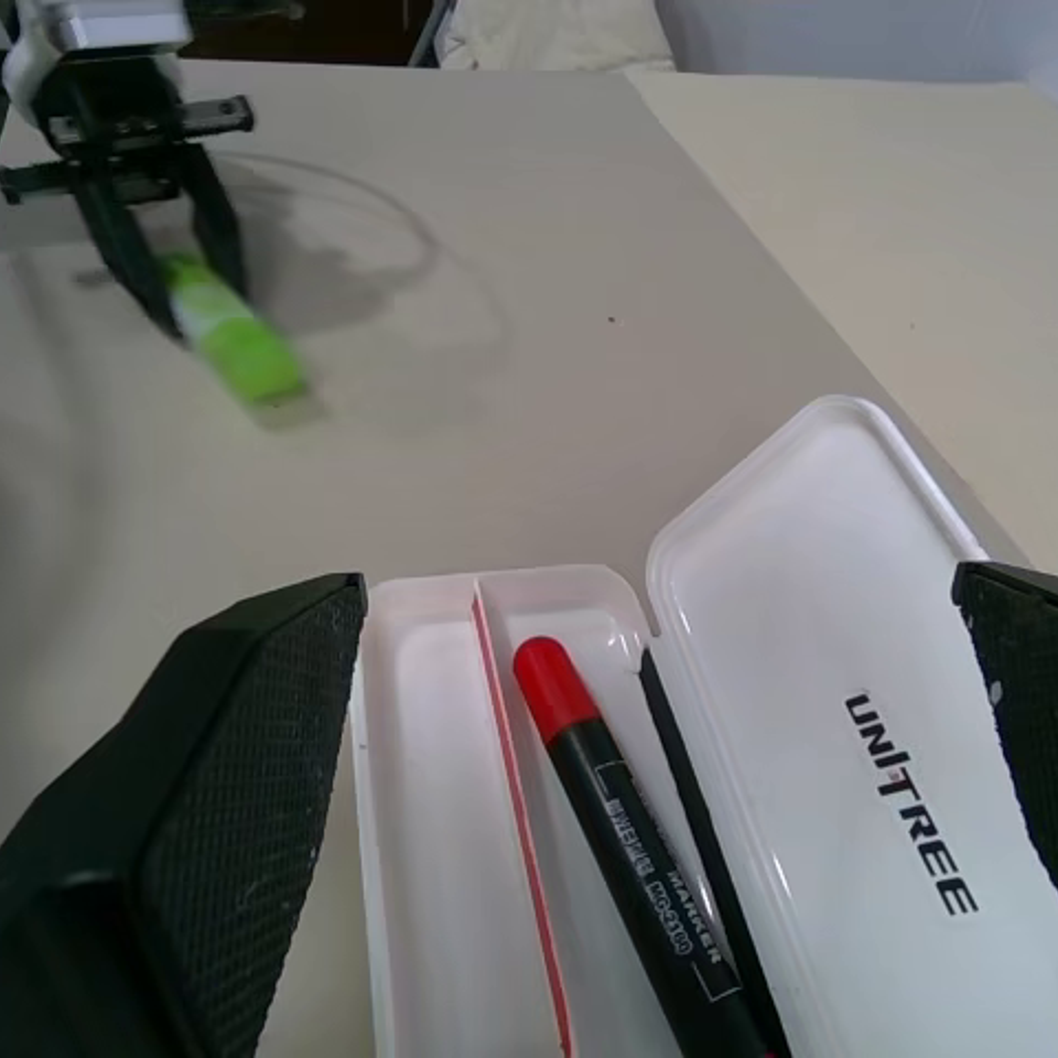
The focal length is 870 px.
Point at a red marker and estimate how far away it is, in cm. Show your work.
Position in the image: (686, 968)
Opposite edges: (601, 869), (663, 841)
Apparent span = sqrt((663 - 601)**2 + (869 - 841)**2) = 68 px
Actual span ~ 1.7 cm
Distance = focal length * actual span / apparent span = 870 * 1.7 / 68 = 21.8 cm
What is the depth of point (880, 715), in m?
0.210
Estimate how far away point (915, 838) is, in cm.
19.6
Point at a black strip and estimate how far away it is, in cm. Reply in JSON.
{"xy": [697, 810], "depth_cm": 23.8}
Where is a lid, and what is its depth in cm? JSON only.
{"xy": [911, 926], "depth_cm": 19.1}
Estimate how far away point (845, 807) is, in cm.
21.1
